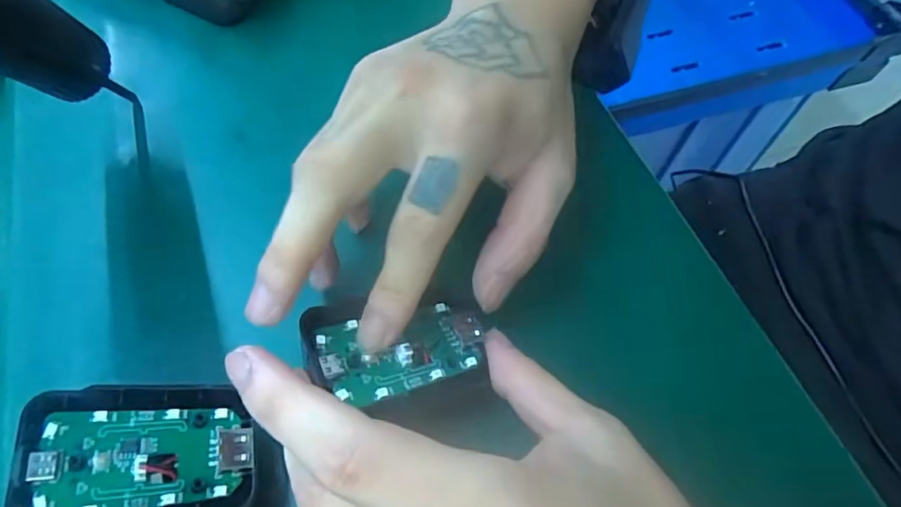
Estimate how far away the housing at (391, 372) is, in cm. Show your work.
Endpoints: (306, 362), (485, 354)
True size ≈ 6.5 cm
Size in pixels = sqrt((485 - 306)^2 + (362 - 354)^2) = 179 px
Focal length ≈ 550 px
Depth = focal length * true size / size in pixels = 550 * 6.5 / 179 = 20.0 cm
